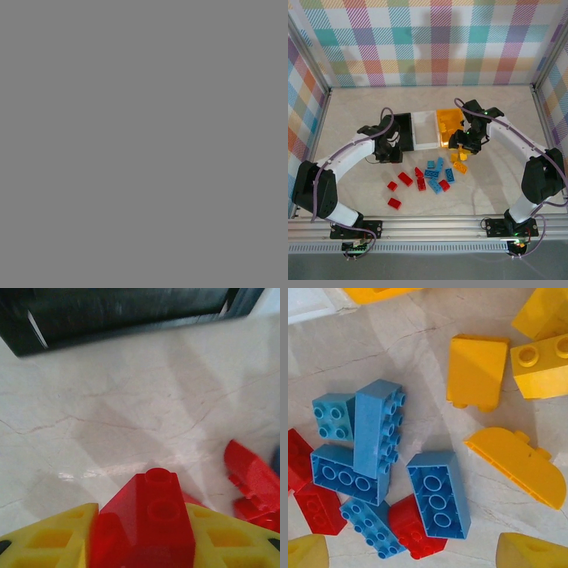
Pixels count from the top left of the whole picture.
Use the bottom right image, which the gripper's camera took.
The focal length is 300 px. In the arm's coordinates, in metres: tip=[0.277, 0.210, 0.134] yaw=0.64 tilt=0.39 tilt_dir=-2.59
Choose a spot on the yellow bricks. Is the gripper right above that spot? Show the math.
Yellow bricks: pixel (549, 365)
Spot straight below the gripper: (470, 438)
Gap right in the image ≈ 0.035 m
Gap up in the image ≈ 0.045 m
Image right, in the arm's axes = (cos(yaw), sin(yaw)) = (cos(0.64), sin(0.64)) = (0.802, 0.597)
Image up, in the arm's axes = (-sin(yaw), cos(yaw)) = (-0.597, 0.802)
Move = gap right × image right + gap up × image up = 0.035 × (0.802, 0.597) + 0.045 × (-0.597, 0.802) = (0.001, 0.057) m
Goal = tip + move = (0.277, 0.210) + (0.001, 0.057) = (0.278, 0.267) m
Length of the move = √(0.001² + 0.057²) = 0.057 m
Lined up (within 0.02 m)? 0.057 ≥ 0.02, so no
